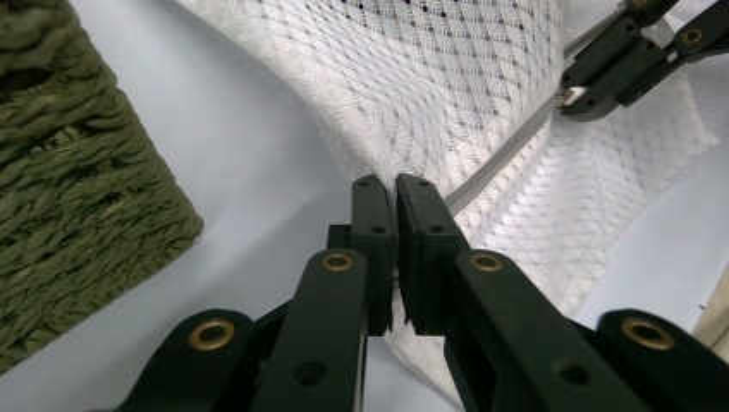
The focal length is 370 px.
1. From this vantage point, how far off is the spot at (461, 385)? Measure in mm. A rough figure will do.
around 71 mm
2. The spot at (134, 239) vs the spot at (105, 42), which is nearer the lens?
the spot at (134, 239)
3. Quick one: the spot at (652, 162) or the spot at (245, 157), which is farther out from the camera?
the spot at (652, 162)
4. Work out how far the spot at (245, 157) is from the spot at (105, 42). Measure in mm. A rough figure will do.
around 76 mm
